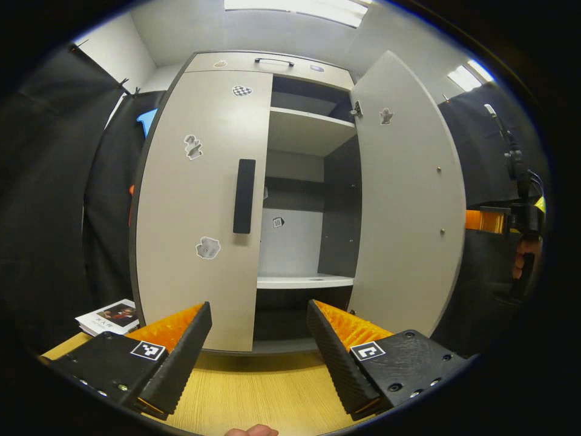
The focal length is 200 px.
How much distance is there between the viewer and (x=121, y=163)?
1.907 feet

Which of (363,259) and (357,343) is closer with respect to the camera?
(357,343)

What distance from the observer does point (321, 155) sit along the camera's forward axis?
2.129ft

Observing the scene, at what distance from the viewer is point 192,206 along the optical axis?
30.6 cm

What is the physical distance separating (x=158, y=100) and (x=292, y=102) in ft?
2.56

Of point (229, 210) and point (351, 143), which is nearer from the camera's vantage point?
point (229, 210)

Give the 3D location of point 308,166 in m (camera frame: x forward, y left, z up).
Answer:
(0.661, -0.068, 0.207)

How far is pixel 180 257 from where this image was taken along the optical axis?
297mm

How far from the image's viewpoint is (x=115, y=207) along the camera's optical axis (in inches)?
22.08

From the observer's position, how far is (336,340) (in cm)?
8.5

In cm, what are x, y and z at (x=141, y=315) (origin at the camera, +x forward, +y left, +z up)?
(26.1, 30.0, -23.1)

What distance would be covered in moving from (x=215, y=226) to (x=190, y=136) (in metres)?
0.21

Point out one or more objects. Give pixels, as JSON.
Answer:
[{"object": "shoe cabinet", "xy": [267, 60]}, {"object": "wooden table", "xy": [255, 393]}]

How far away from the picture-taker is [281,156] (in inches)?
25.16

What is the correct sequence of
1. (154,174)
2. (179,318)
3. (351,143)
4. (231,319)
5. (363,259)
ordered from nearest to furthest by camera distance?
1. (179,318)
2. (154,174)
3. (231,319)
4. (363,259)
5. (351,143)

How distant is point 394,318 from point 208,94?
0.63 metres

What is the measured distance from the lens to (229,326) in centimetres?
31.4

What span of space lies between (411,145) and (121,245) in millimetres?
984
